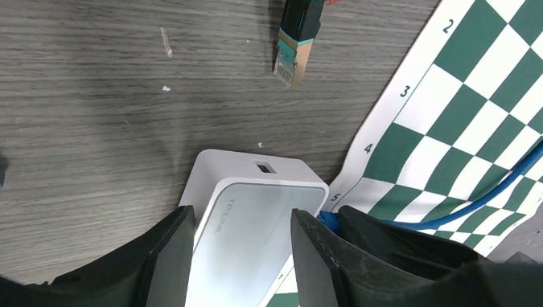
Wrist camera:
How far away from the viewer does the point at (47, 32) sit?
about 106 mm
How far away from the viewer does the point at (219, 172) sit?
about 139 mm
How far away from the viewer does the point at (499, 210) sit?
about 357 mm
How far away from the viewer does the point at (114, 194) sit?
about 148 mm
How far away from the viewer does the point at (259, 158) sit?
about 165 mm
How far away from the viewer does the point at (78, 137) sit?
about 128 mm
